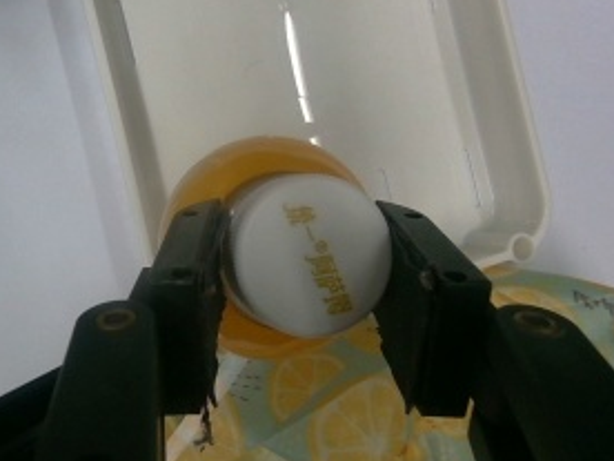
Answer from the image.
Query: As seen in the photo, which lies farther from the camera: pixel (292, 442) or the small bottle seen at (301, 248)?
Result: pixel (292, 442)
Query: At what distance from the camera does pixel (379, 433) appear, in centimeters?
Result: approx. 18.3 cm
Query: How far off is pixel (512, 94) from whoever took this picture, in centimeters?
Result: approx. 26.5 cm
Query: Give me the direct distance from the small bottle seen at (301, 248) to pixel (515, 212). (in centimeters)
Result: approx. 22.1 cm
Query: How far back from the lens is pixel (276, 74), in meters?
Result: approx. 0.258 m
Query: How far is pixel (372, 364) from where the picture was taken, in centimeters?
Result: approx. 19.0 cm
